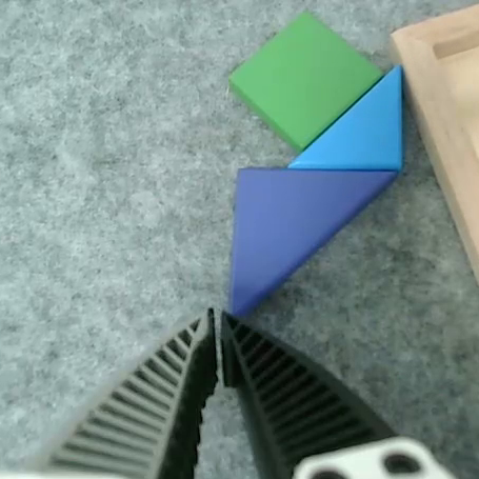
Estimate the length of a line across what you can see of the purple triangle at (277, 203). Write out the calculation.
True span ≈ 3.3 cm
Endpoints: (246, 169), (318, 248)
Apparent span = √((318 - 246)² + (248 - 169)²) = 107 px
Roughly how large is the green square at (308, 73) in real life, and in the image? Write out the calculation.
True span ≈ 3.6 cm
Endpoints: (263, 118), (343, 39)
Apparent span = √((343 - 263)² + (118 - 39)²) = 112 px
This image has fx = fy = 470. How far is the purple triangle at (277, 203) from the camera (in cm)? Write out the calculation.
Distance from the camera = focal length × true span / apparent span = 470 × 3.3 / 107 = 14.5 cm
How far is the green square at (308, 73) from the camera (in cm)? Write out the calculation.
Distance from the camera = focal length × true span / apparent span = 470 × 3.6 / 112 = 15.1 cm
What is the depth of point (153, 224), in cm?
15.4
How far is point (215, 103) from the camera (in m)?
0.161
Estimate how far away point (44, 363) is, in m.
0.148
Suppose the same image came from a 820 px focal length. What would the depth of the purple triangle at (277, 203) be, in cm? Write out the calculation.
Distance from the camera = focal length × true span / apparent span = 820 × 3.3 / 107 = 25.3 cm
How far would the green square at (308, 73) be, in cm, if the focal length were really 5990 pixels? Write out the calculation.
Distance from the camera = focal length × true span / apparent span = 5990 × 3.6 / 112 = 192.5 cm
